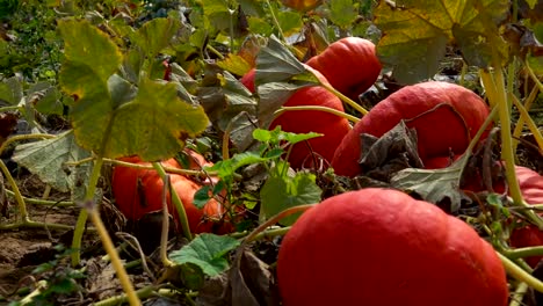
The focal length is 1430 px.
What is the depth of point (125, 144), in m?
2.414
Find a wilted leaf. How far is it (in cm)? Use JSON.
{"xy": [434, 183], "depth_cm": 241.3}
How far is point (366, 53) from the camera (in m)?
3.574
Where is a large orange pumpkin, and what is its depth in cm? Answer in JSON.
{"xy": [421, 114], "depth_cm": 274.0}
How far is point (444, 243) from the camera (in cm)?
207.0
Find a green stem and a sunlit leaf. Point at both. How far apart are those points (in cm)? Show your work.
Green stem: pixel (85, 212), depth ≈ 243.8 cm
Sunlit leaf: pixel (151, 123), depth ≈ 238.3 cm
Offset across the image ≈ 19.2 cm
Depth offset = 243.8 − 238.3 = 5.5 cm
Straight-line distance = √(offset across the image² + depth offset²) = √(19.2² + 5.5²) = 20.0 cm
